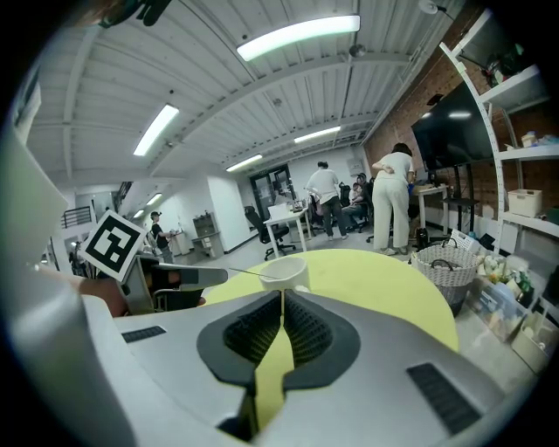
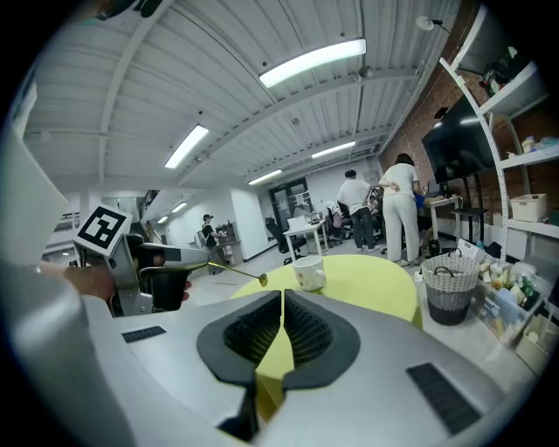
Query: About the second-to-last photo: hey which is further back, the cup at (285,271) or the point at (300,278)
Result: the cup at (285,271)
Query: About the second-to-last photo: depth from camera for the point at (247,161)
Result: 397 cm
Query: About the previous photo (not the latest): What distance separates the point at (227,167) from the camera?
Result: 411 cm
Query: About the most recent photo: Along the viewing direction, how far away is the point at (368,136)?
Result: 329 cm
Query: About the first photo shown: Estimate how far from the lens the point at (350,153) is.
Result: 482 cm
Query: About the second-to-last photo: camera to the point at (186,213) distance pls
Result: 419 cm
